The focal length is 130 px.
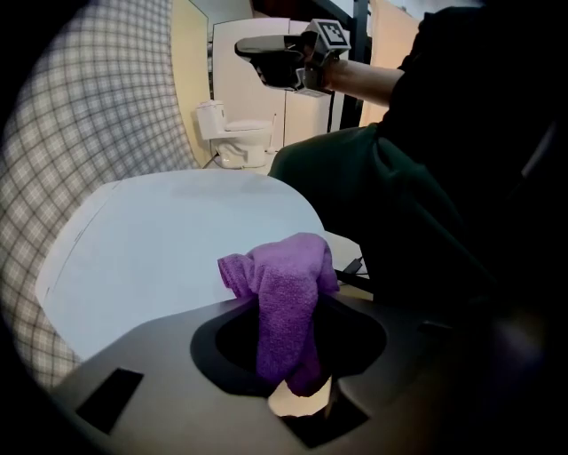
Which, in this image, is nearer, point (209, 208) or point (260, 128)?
point (209, 208)

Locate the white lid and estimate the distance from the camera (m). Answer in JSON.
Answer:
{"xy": [169, 245], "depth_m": 0.131}

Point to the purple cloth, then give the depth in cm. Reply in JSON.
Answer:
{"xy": [287, 299], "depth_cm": 7.6}

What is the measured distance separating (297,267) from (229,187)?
19.4 centimetres

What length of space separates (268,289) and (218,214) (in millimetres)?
135

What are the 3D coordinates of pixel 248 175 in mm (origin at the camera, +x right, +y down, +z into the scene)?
(-71, -97, 246)

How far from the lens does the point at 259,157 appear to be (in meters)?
1.27

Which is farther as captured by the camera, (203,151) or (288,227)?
(203,151)

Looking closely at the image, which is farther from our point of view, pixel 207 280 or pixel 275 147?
pixel 275 147

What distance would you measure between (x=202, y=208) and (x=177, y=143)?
1073 mm

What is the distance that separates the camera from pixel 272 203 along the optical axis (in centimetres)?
19.5

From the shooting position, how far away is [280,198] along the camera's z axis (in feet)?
0.67

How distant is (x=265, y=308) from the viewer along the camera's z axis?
7.6 cm

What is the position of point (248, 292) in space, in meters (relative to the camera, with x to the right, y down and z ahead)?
(-0.027, 0.048, 0.088)

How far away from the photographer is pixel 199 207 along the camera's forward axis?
0.18 m

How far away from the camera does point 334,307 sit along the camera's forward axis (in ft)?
0.22

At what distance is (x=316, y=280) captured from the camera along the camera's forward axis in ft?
0.30

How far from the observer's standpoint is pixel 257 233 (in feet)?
0.51
